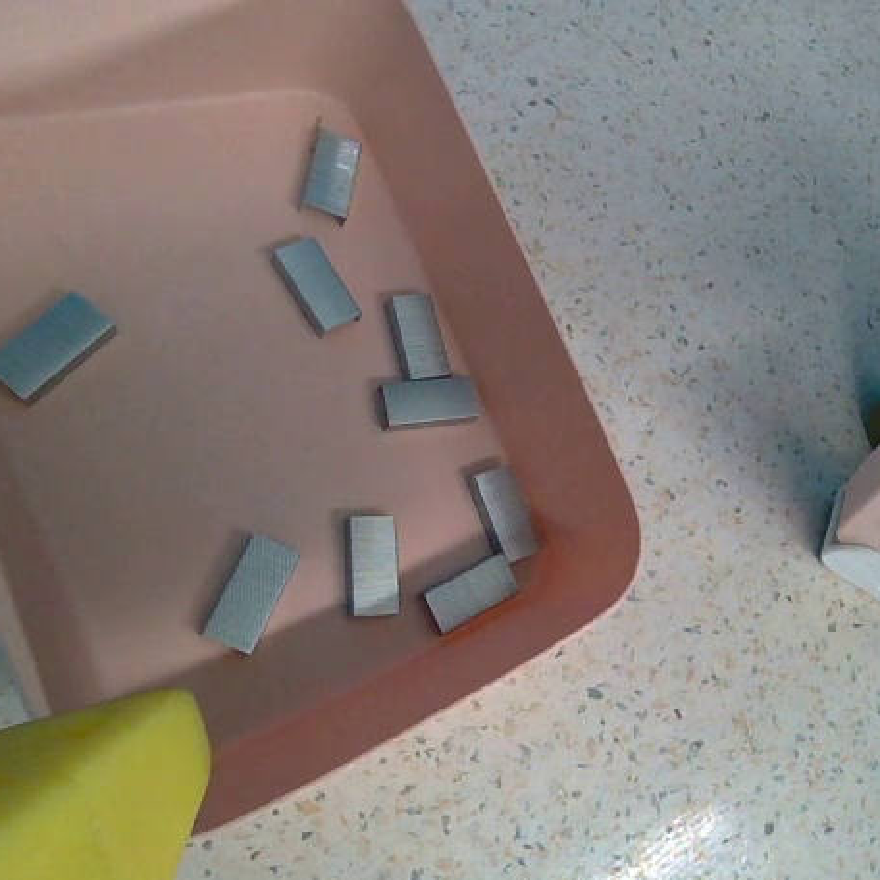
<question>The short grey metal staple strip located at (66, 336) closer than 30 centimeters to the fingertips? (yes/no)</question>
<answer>Yes.</answer>
